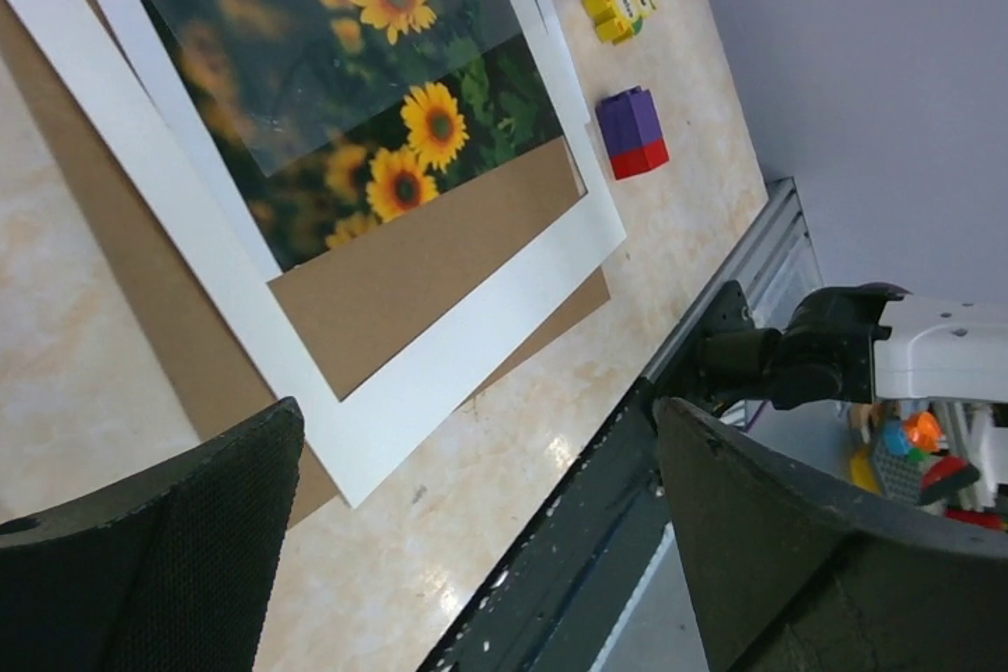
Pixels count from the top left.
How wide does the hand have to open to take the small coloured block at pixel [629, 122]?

~4.2 centimeters

